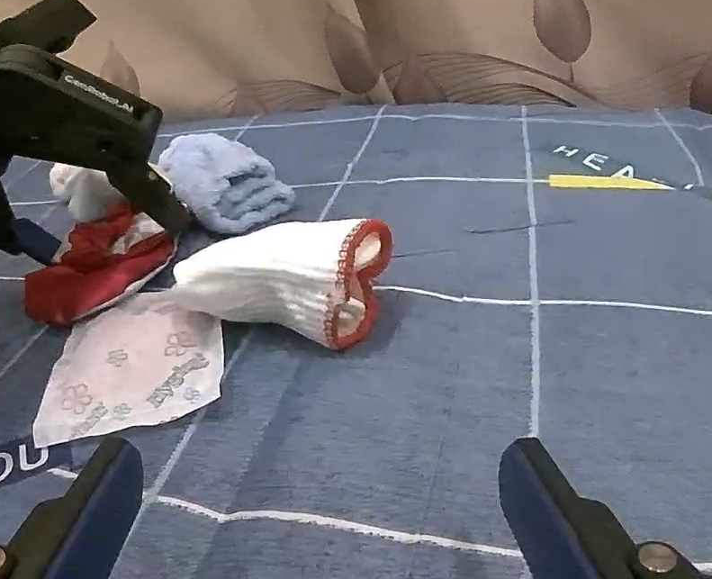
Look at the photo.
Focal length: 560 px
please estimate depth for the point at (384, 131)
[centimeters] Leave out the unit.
43.2
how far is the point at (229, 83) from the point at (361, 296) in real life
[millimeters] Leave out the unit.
387
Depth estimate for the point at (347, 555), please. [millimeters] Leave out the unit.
144
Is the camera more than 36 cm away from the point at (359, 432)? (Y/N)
N
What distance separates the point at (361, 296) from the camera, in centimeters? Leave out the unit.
21.9
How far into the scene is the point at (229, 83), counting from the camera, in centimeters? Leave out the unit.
51.8
